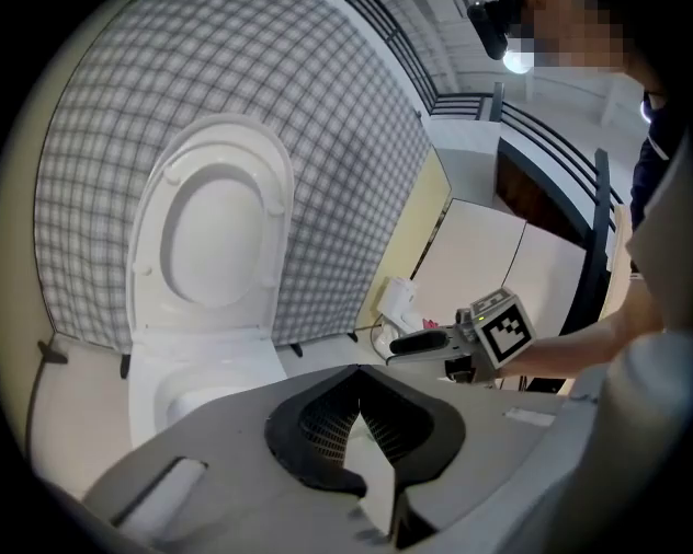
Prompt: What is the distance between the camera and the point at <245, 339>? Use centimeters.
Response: Around 39.8 cm.

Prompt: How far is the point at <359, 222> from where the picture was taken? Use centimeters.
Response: Around 91.4 cm.

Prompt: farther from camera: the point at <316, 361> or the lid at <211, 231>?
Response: The point at <316, 361>.

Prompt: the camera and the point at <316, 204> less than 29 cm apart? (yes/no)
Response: No.

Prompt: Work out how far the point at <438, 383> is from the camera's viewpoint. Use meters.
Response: Around 0.072 m.

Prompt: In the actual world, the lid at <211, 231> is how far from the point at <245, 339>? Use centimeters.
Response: Around 29.5 cm.

